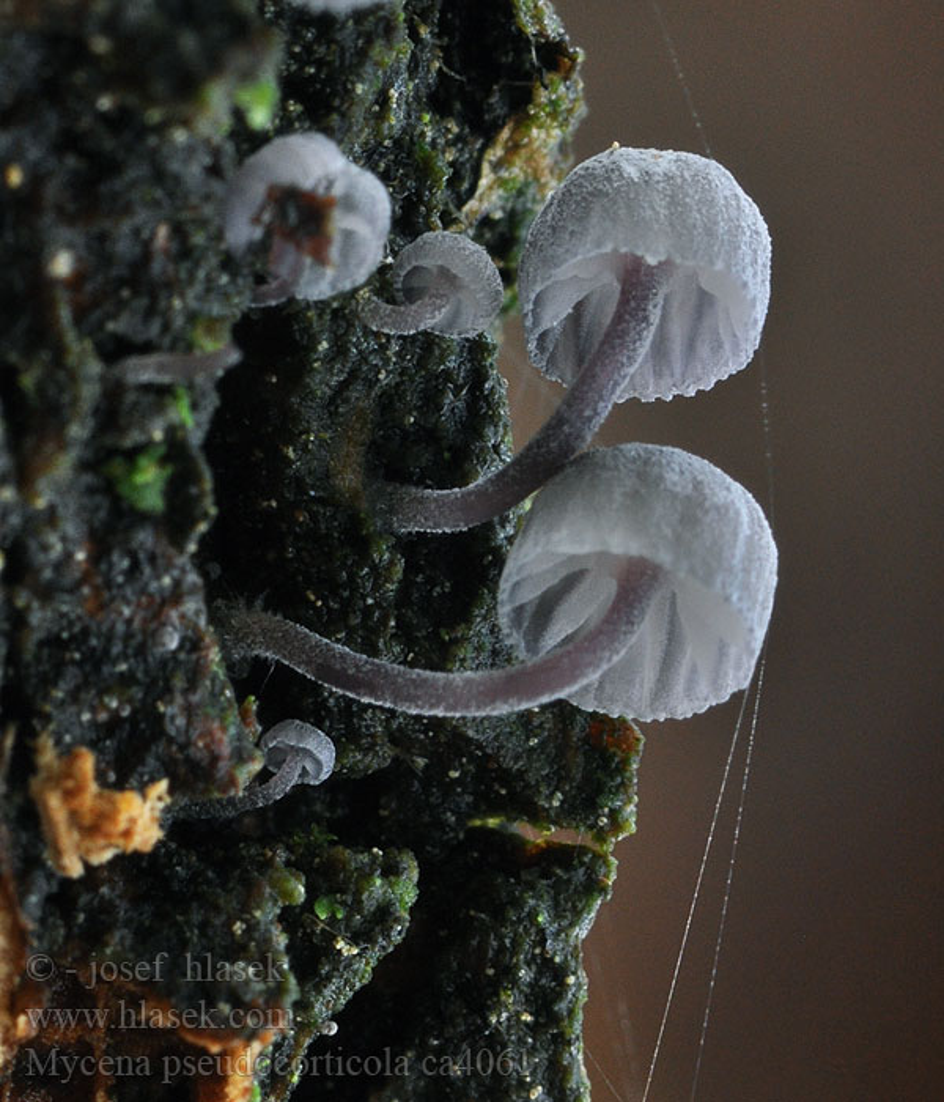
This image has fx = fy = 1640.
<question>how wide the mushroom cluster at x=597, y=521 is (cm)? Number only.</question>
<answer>1.3</answer>
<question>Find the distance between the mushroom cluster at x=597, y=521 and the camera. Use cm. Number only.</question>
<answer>4.0</answer>
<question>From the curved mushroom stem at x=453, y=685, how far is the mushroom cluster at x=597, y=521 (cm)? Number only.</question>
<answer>0.6</answer>
